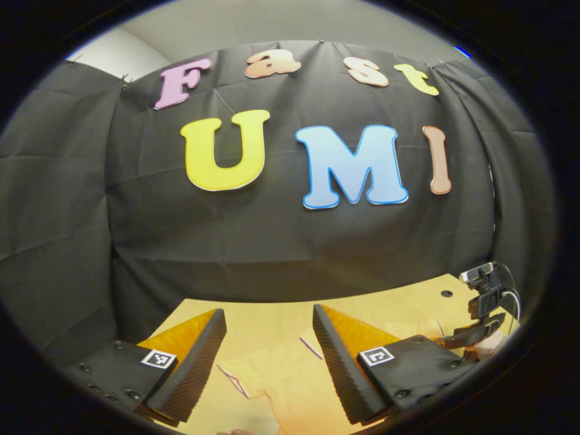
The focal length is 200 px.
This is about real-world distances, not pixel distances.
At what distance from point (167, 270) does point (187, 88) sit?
3.834 feet

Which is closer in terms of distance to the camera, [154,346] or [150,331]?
[154,346]

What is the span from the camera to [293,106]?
0.761 m

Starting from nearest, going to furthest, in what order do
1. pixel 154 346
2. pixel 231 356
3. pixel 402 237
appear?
pixel 154 346, pixel 231 356, pixel 402 237

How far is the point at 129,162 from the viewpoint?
0.732 meters

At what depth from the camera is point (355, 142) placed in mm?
733

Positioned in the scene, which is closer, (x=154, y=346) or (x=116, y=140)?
(x=154, y=346)

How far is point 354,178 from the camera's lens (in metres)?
0.709

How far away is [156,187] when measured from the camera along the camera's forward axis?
0.728 m

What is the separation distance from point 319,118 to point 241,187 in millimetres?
491

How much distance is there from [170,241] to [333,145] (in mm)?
832

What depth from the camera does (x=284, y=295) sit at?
27.94 inches

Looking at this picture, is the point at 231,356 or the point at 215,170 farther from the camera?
the point at 215,170

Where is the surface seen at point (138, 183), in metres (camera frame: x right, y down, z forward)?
(-0.740, -0.200, 0.726)

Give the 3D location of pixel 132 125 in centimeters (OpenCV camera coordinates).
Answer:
(-93.5, -65.9, 74.7)

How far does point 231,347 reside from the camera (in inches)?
16.40

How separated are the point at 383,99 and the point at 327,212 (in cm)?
75.2

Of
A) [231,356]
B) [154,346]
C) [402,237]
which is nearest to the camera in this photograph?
[154,346]

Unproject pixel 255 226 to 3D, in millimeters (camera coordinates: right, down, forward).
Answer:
(-132, 41, 729)

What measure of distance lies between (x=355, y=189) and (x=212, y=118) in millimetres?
754

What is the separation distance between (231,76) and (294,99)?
0.457m

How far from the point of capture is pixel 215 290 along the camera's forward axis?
71.5cm

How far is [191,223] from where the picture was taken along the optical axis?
2.381 feet
